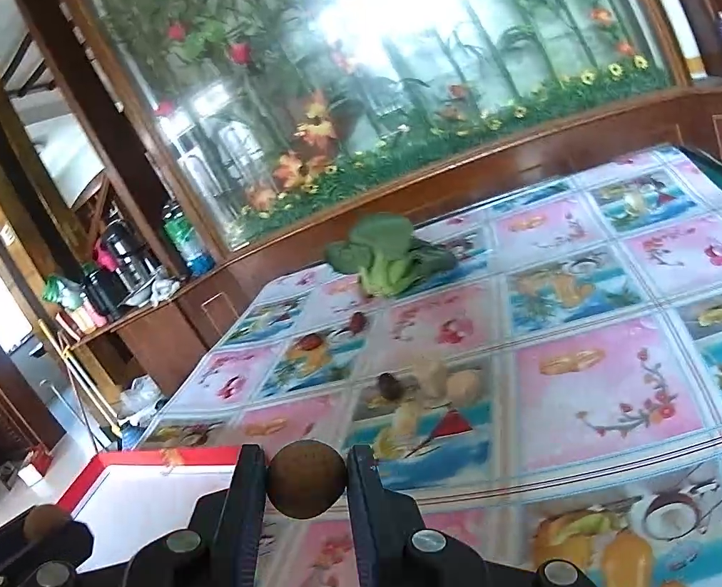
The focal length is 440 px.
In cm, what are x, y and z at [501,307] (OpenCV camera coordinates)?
(14.0, 1.1, 42.3)

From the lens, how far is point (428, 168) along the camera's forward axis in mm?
1344

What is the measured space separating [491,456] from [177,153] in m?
1.623

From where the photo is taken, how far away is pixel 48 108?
328.9cm

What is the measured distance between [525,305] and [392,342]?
0.472ft

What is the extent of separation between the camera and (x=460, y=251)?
1.929 ft

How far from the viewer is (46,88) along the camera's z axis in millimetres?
3037

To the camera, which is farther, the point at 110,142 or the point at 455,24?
the point at 110,142

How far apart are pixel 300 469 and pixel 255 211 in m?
1.561

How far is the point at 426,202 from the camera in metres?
1.354

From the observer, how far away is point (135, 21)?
1292 millimetres

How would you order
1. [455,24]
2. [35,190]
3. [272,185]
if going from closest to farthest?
1. [455,24]
2. [272,185]
3. [35,190]

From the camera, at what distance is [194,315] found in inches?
63.33

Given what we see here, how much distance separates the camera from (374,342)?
1.566 ft

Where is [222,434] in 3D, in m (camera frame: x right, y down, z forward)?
(-0.148, 0.151, 0.440)

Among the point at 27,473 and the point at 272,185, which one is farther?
the point at 27,473

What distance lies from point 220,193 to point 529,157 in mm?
1104
